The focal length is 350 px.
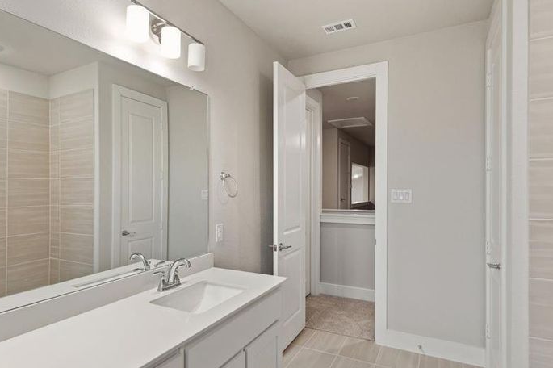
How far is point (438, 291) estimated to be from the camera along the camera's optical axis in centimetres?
280

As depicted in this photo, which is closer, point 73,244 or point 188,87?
point 73,244

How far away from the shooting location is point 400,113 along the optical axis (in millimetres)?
2940

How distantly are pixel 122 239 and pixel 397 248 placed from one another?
2.17m

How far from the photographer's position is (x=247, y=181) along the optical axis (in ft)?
8.68

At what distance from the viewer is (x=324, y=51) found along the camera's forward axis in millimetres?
3213

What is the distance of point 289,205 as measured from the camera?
2839 mm

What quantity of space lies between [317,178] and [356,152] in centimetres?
389

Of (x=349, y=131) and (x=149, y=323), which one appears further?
(x=349, y=131)

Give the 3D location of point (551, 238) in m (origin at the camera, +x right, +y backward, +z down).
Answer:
(1.22, -1.66, 0.24)

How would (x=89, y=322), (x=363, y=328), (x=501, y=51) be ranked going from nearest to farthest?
(x=89, y=322)
(x=501, y=51)
(x=363, y=328)

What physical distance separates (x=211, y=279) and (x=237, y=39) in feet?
5.64

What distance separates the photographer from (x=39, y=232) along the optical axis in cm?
119

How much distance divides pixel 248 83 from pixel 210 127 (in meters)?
0.67

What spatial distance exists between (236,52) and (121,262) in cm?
170

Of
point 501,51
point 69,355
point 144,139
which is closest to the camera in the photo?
point 69,355

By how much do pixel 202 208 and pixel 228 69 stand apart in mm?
1015

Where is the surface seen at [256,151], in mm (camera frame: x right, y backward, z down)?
(-170, -2798, -260)

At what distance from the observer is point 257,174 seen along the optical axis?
2815 mm

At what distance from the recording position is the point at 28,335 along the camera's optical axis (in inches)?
42.9

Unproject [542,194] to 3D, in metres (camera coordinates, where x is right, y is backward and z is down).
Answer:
(1.18, -1.67, 0.05)

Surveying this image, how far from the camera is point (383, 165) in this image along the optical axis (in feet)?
9.67

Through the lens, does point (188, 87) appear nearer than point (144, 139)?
No
